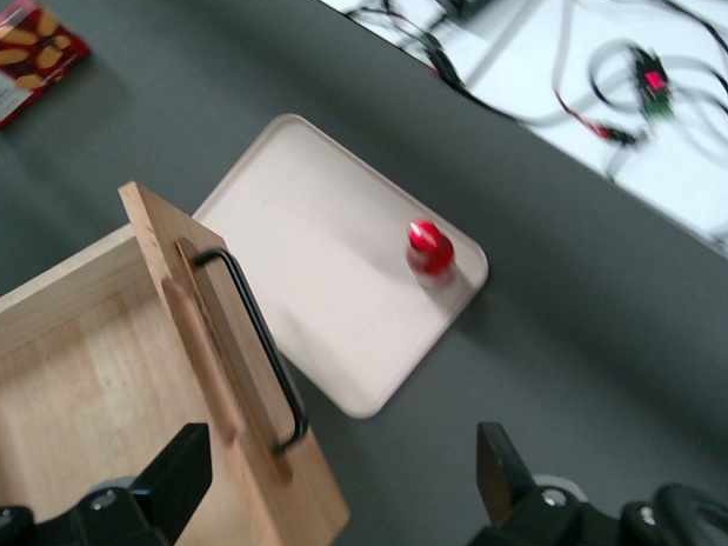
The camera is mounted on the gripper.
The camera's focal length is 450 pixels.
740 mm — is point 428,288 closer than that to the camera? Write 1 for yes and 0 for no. 1
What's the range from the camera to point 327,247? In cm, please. approx. 62.6 cm
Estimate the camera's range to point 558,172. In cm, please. approx. 58.5 cm
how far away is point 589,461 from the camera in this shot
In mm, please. approx. 518 mm
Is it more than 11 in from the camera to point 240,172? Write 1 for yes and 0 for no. 1
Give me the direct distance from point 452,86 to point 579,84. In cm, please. approx. 16.7 cm
